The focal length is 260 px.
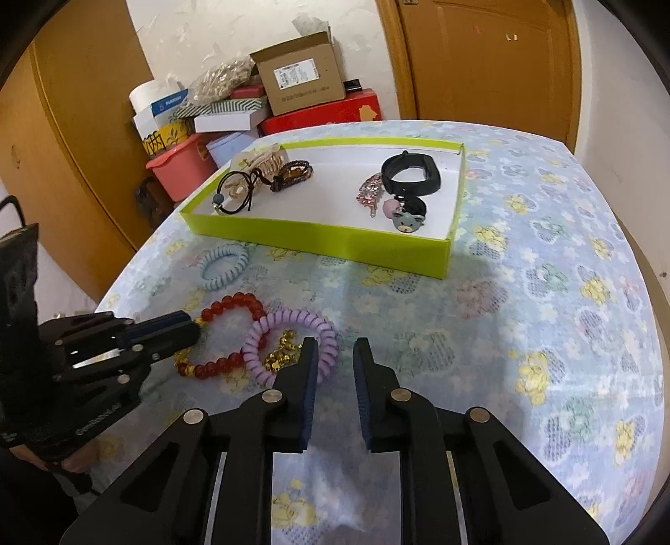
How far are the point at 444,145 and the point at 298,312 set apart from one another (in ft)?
0.689

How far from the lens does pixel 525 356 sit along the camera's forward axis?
0.352 ft

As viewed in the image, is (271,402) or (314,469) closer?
(271,402)

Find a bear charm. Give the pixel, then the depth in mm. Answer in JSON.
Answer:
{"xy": [408, 220], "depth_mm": 176}

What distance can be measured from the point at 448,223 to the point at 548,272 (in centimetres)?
8.7

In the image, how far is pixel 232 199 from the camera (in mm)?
288

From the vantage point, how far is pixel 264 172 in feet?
0.921

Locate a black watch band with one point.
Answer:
(413,174)

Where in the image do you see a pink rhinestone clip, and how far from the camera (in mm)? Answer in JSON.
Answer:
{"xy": [371, 188], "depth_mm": 219}

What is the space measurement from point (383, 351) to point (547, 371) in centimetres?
9.7

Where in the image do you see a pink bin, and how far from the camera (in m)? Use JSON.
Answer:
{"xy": [184, 167], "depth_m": 0.725}

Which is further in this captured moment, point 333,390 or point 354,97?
point 354,97

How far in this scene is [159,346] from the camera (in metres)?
0.132

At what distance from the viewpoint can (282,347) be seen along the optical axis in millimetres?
145

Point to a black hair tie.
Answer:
(237,193)

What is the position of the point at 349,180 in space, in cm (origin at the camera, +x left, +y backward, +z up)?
(-1.6, -25.2, 10.4)

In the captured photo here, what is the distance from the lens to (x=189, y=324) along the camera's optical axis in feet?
0.500

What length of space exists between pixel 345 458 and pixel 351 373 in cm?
4.6

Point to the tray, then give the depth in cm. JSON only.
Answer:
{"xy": [335, 241], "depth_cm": 17.1}

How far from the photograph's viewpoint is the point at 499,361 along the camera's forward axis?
0.111 meters

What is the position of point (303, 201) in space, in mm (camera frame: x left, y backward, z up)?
(30, -247, 79)

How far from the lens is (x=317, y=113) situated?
0.700 meters
